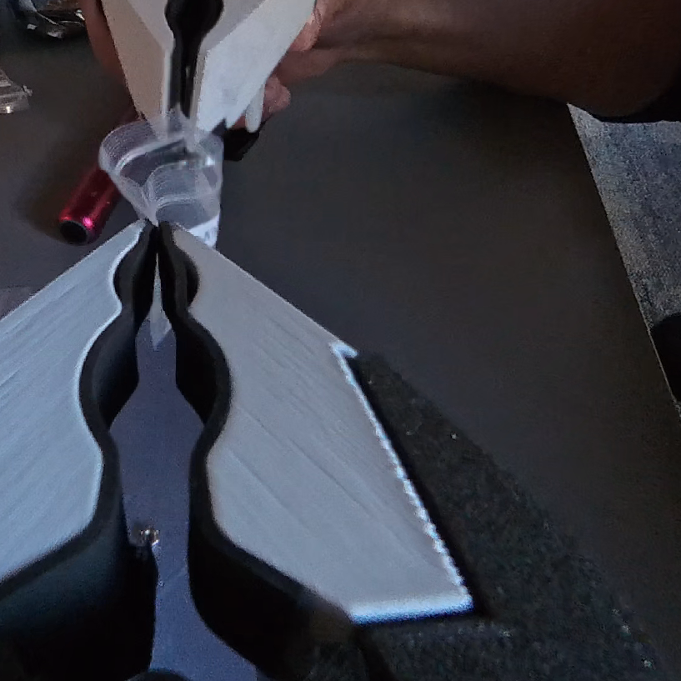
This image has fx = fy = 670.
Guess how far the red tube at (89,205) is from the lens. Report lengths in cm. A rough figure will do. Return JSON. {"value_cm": 27}
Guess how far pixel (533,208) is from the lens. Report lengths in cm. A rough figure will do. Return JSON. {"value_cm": 36}
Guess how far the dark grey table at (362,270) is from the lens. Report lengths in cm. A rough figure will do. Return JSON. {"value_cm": 30}
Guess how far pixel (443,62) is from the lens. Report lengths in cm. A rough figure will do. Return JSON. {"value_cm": 37}
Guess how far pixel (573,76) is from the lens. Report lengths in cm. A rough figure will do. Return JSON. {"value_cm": 39}
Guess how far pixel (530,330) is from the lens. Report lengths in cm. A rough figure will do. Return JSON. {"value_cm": 31}
